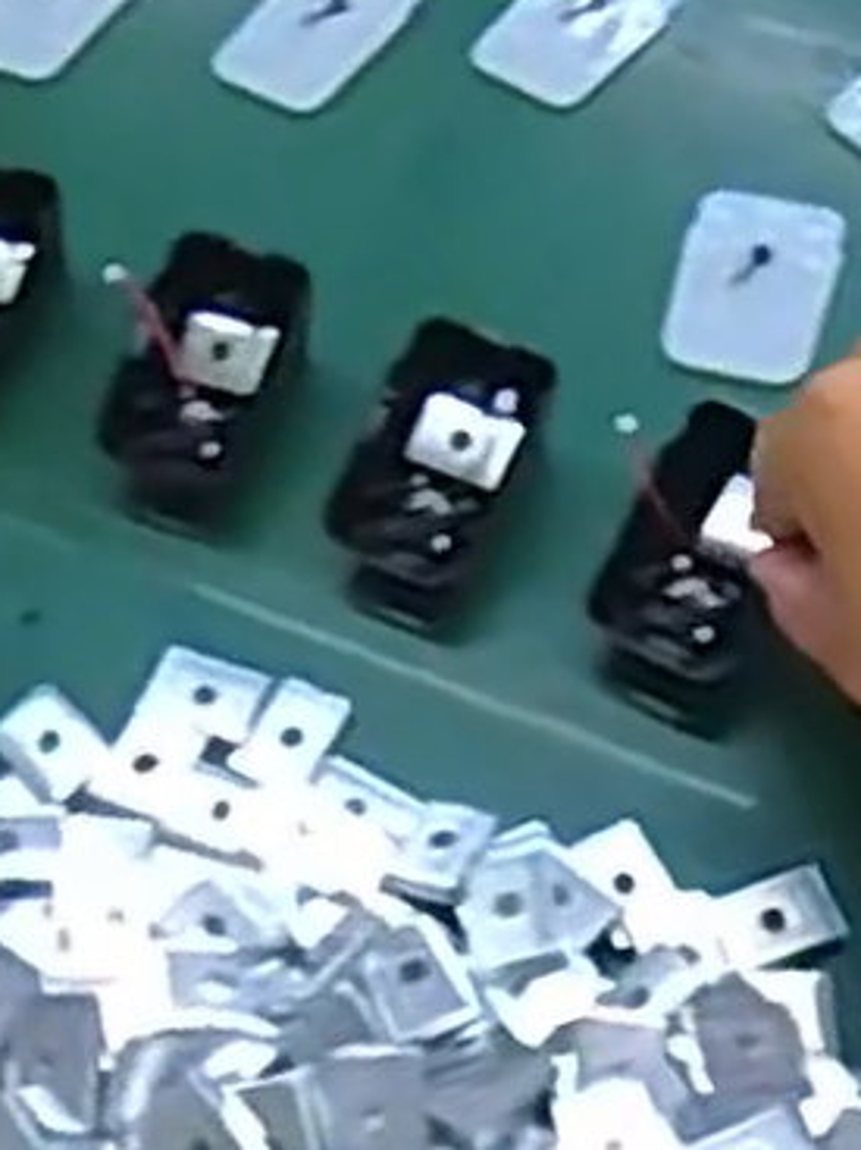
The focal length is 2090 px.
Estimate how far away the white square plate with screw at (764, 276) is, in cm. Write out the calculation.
Edge pixels: (777, 197), (734, 382)
Actual span ≈ 5.6 cm
Span in pixels = √((777 - 734)² + (382 - 197)²) = 190 px
Depth = focal length · actual span / span in pixels = 2090 · 5.6 / 190 = 61.6 cm
